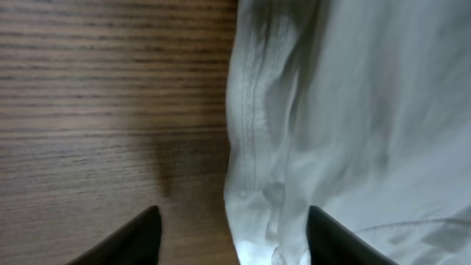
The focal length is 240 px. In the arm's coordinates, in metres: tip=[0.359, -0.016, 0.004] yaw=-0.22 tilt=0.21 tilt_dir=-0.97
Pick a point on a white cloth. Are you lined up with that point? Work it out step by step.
White cloth: at (349, 85)
Spot straight below the gripper: (229, 197)
Gap right in the image ≈ 0.041 m
Gap up in the image ≈ 0.049 m
Image right, in the arm's axes = (cos(yaw), sin(yaw)) = (cos(-0.22), sin(-0.22)) = (0.976, -0.218)
Image up, in the arm's axes = (-sin(yaw), cos(yaw)) = (0.218, 0.976)
Move = gap right · image right + gap up · image up = 0.041 · (0.976, -0.218) + 0.049 · (0.218, 0.976) = (0.051, 0.039) m
Goal = tip + move = (0.359, -0.016) + (0.051, 0.039) = (0.410, 0.023) m
Length of the move = √(0.051² + 0.039²) = 0.064 m
Lined up (within 0.02 m)? 0.064 ≥ 0.02, so no
